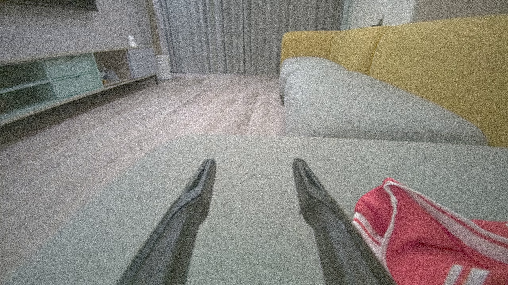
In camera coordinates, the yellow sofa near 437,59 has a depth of 80.5 centimeters.
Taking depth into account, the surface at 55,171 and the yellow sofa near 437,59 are 187.3 centimeters apart.
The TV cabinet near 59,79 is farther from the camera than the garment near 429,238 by 125.6 centimeters.
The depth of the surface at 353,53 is 170.9 centimeters.
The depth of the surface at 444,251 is 15.4 centimeters.
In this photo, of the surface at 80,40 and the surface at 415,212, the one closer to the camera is the surface at 415,212.
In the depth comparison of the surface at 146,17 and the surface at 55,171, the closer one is the surface at 55,171.
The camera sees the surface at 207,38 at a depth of 331.1 centimeters.
